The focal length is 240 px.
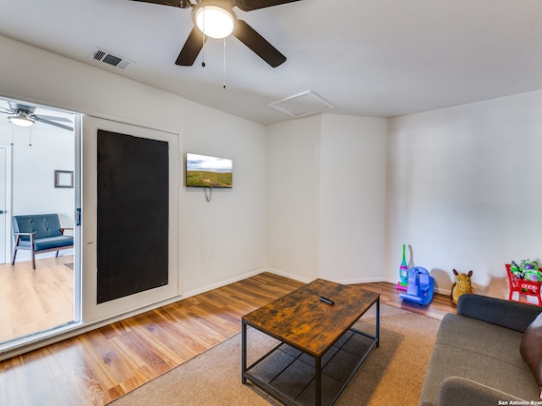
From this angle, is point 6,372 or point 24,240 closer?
point 6,372

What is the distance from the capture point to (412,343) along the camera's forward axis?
2157 mm

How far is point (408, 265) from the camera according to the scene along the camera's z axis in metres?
3.55

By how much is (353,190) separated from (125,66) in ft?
10.5

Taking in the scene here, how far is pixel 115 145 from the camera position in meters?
2.52

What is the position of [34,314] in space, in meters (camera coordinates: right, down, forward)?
(-2.53, 1.19, 2.64)

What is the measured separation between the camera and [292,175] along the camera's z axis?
3.92 meters

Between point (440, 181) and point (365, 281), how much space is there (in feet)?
5.97

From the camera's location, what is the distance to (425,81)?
2512 millimetres

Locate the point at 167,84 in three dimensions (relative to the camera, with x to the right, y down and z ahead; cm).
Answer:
(-115, -132, 270)

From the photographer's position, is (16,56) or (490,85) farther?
(490,85)

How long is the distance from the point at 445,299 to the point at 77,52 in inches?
190

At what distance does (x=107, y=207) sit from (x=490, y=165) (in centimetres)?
442

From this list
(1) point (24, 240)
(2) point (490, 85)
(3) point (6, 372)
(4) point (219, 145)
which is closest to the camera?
(3) point (6, 372)

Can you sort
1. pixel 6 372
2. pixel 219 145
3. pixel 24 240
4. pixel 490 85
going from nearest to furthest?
pixel 6 372
pixel 490 85
pixel 219 145
pixel 24 240

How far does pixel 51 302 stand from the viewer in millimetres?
2916

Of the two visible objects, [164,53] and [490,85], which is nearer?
[164,53]

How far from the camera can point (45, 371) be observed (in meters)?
1.87

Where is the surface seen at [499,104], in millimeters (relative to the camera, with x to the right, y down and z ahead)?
(2773, -1199, 2873)

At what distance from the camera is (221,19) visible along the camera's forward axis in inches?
52.0

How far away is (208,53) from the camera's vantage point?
2081mm

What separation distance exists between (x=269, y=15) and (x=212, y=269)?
3.02 meters

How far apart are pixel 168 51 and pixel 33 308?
10.3 feet
